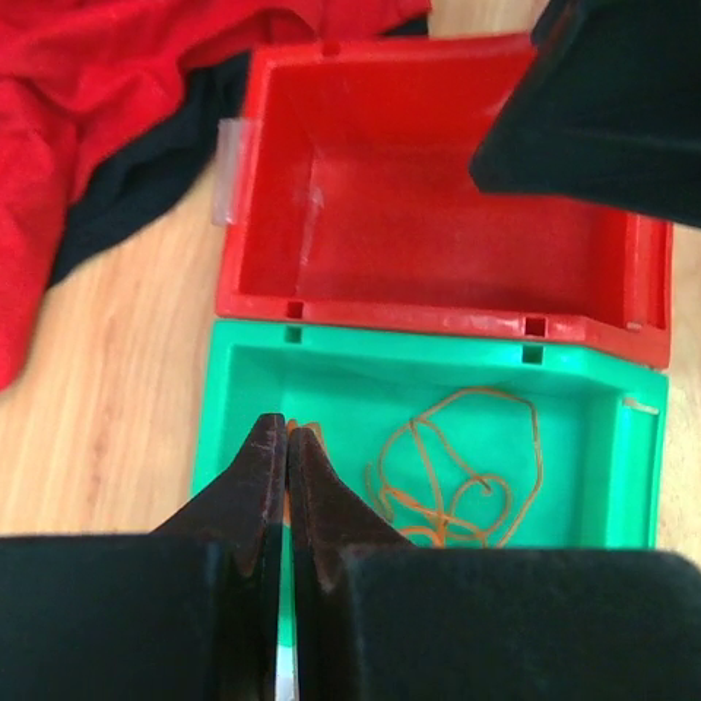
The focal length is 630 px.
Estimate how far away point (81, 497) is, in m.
0.35
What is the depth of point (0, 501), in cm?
36.3
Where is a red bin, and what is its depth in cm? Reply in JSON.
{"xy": [368, 244], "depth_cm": 32.4}
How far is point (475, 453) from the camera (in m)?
0.30
